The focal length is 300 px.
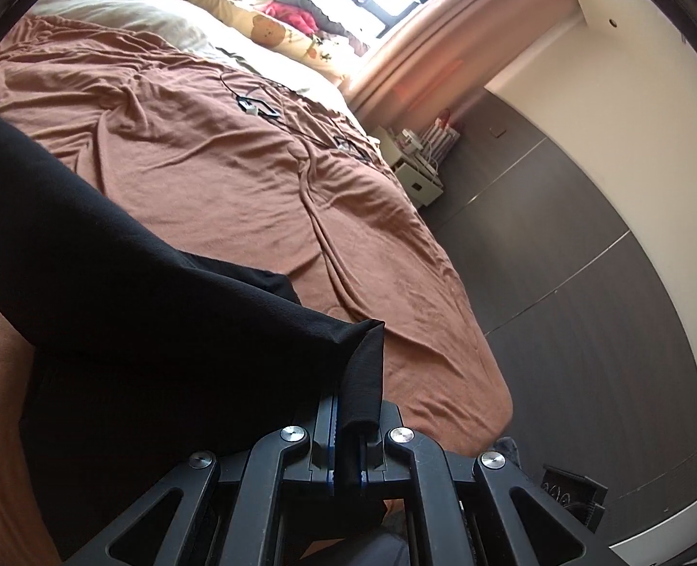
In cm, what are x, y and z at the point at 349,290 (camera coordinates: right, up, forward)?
(0.1, -1.1, 43.2)

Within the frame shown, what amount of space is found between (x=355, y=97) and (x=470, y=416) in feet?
5.230

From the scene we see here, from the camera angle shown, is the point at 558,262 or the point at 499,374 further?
the point at 558,262

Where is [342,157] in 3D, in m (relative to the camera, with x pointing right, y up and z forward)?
(-0.013, 0.305, 0.674)

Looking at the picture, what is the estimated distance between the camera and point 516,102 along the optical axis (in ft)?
4.547

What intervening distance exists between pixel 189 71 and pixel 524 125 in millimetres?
1709

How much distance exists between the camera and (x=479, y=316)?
1.469m

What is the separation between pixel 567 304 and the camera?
1123mm

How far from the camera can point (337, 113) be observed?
2.838 feet

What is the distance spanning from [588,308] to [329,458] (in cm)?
148.2

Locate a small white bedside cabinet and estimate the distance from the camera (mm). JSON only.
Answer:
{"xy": [414, 172], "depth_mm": 1553}

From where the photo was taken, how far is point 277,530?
46 mm

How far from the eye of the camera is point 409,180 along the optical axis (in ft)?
5.212

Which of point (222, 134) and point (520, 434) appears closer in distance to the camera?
point (222, 134)

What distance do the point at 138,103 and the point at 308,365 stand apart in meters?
0.501

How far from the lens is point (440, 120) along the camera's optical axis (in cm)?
159.0

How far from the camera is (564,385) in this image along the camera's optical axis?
1.053m

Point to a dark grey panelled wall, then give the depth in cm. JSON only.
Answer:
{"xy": [583, 263], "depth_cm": 108.6}
